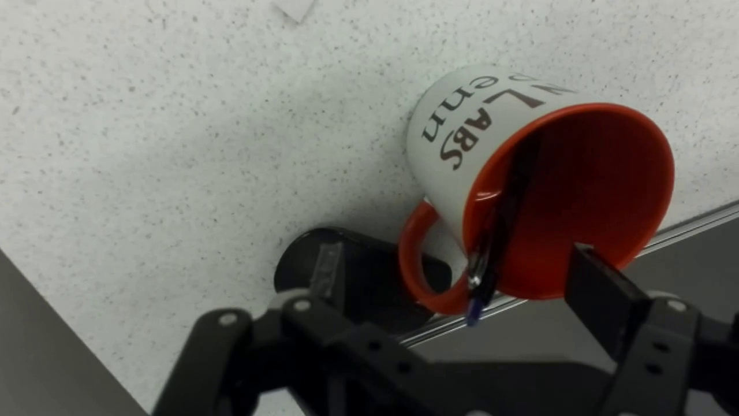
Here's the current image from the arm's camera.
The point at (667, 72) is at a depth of 25 centimeters.
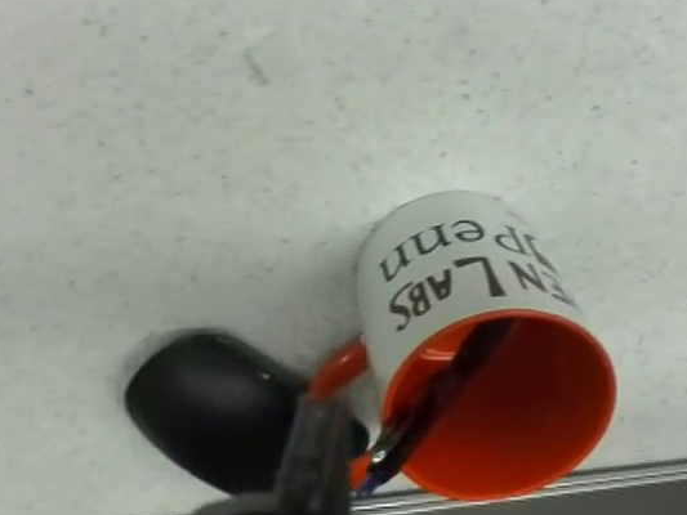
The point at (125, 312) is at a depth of 40 centimeters.
